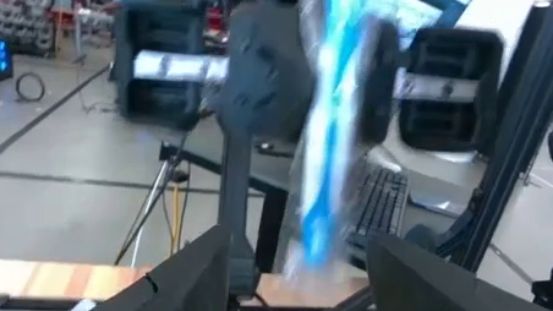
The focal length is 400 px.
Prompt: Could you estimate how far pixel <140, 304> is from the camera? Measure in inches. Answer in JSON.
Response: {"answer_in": 2.5}

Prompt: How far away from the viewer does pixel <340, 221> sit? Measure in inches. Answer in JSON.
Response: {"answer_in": 5.1}

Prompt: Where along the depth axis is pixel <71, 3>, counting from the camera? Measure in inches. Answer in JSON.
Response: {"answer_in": 181.6}

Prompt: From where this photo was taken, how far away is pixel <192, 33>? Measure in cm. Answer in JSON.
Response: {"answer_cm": 19.8}

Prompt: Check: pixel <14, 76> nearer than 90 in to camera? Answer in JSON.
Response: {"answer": false}

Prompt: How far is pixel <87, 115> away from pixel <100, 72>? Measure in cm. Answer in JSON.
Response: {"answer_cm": 121.6}

